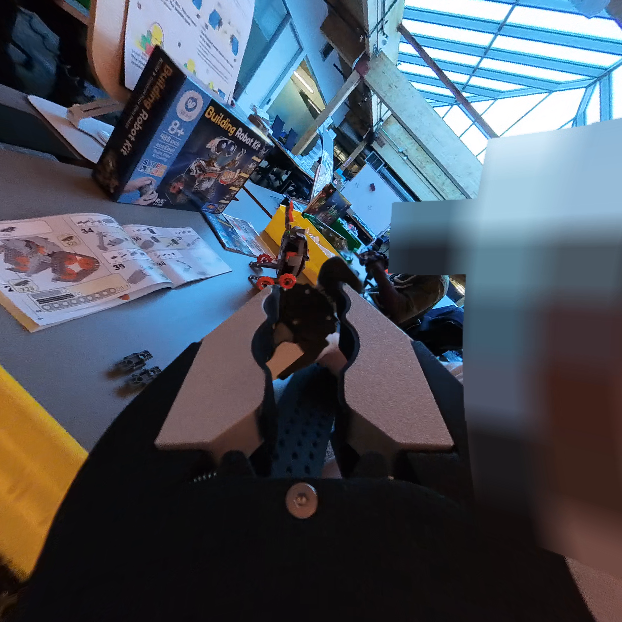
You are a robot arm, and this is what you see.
Prompt: Verify: point <106, 371> has smaller depth from the camera than the open instruction booklet @ <91, 260>. (Y/N)
Response: Y

Prompt: Camera distance of the grey table @ <161, 337>? Round it. Spell it out.
Response: thirty-four centimetres

Prompt: I need the actual distance from the open instruction booklet @ <91, 260> to the black toy-brick assembly @ <306, 323>, not the on-screen one. Round it. Spell it out.
Response: twenty-seven centimetres

Prompt: What's the straight distance from the grey table @ <161, 337> over to the kit box @ <182, 145>? Round it. Spell it out.
Response: thirty-three centimetres

Prompt: Need to know if the black toy-brick assembly @ <306, 323> is further from the camera than the kit box @ <182, 145>. (Y/N)
Response: N

Prompt: How far away from the viewer does point <63, 6> sit? Round it. Spell it out.
Response: one hundred fifteen centimetres

Prompt: Can you estimate how far point <64, 463> is from point <106, 371>? Round it. Spell it out.
Response: sixteen centimetres

